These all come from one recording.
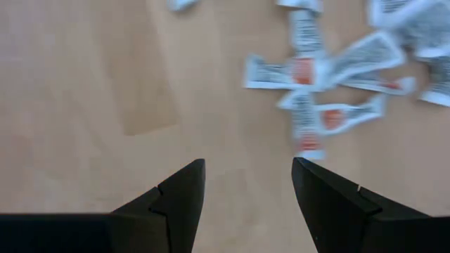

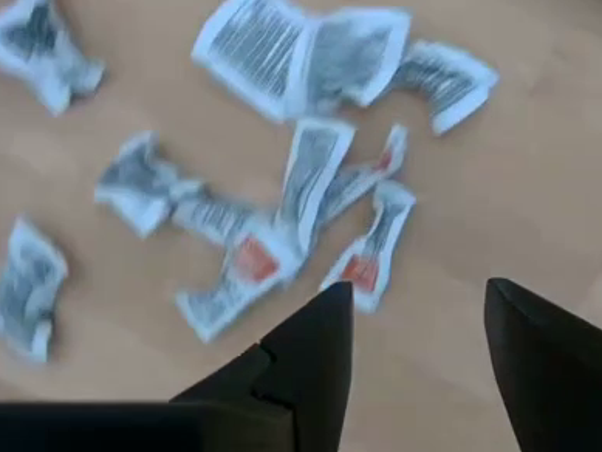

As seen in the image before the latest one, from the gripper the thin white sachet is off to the right.
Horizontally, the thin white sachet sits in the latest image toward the left.
